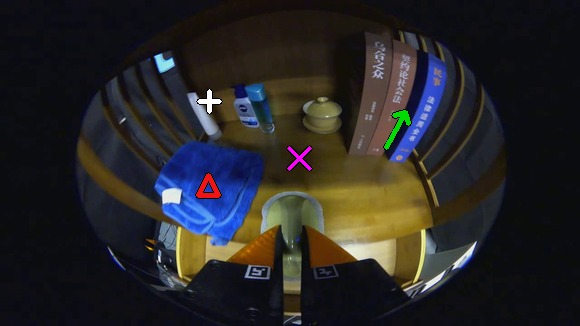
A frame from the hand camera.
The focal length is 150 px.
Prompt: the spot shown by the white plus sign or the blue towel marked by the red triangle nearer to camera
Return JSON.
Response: {"answer": "blue towel marked by the red triangle"}

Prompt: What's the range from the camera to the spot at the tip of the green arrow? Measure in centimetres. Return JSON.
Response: {"answer_cm": 16.9}

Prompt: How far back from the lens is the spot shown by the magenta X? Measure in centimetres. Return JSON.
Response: {"answer_cm": 28.9}

